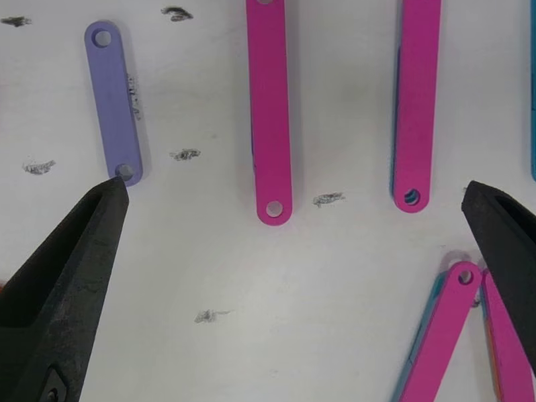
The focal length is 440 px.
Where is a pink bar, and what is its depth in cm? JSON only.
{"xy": [266, 15], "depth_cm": 22.5}
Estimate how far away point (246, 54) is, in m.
0.241
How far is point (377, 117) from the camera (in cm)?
24.9
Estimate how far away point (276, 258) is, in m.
0.259
